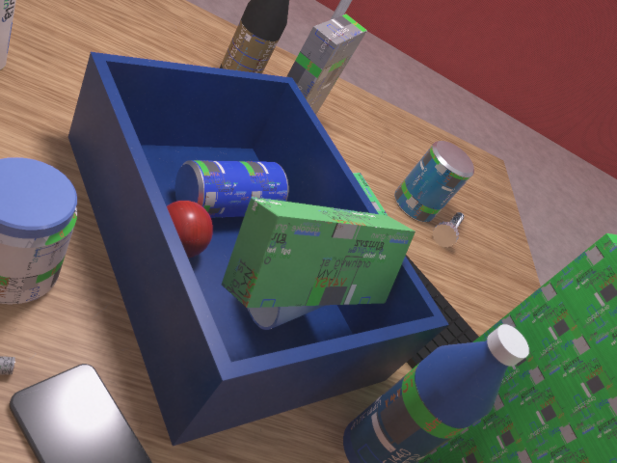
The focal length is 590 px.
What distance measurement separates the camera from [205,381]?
1.474ft

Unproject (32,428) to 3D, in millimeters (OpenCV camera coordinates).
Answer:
(-213, 152, 454)

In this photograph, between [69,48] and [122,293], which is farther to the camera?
[69,48]

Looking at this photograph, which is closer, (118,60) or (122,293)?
(122,293)

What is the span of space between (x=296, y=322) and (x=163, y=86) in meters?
0.307

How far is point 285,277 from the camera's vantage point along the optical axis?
502mm

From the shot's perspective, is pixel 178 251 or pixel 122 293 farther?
pixel 122 293

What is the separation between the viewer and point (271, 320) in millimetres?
613

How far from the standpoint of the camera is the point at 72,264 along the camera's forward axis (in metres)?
0.574

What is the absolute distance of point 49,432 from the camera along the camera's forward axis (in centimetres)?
45.8

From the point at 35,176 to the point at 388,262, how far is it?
1.094 feet

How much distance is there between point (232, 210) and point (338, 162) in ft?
0.445

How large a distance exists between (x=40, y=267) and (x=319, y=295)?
0.795 feet

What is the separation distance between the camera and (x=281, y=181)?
0.705m

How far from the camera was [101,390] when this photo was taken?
49.9cm

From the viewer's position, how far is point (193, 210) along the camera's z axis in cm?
60.7

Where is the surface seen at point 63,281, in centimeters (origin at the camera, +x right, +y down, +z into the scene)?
(-23.3, 4.7, 55.8)
